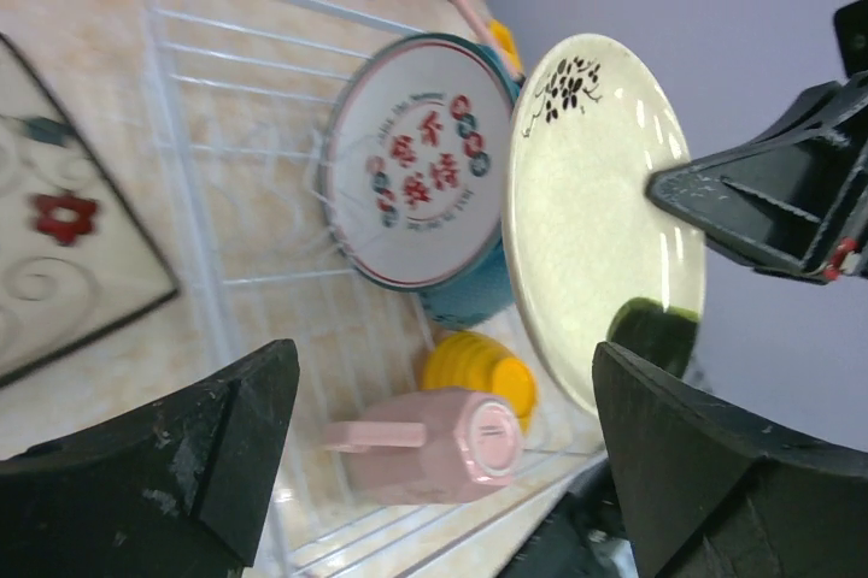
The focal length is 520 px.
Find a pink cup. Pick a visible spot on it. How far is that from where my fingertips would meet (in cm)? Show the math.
Where the fingertips would meet: pixel (441, 357), depth ≈ 14.9 cm
Pink cup: pixel (430, 444), depth ≈ 32.4 cm
Ahead = object depth - fingertip depth = 32.4 - 14.9 = 17.5 cm
Right of the fingertips ≈ -0.6 cm
Down from the fingertips ≈ 7.8 cm
Straight-line distance = √(ahead² + right² + down²) = √(17.5² + (-0.6)² + 7.8²) = 19.2 cm
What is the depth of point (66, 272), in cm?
32.4
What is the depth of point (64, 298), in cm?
31.8
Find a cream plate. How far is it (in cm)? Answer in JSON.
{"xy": [600, 252], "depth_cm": 22.1}
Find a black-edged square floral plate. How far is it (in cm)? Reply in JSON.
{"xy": [47, 271], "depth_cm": 31.8}
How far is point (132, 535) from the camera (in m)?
0.072
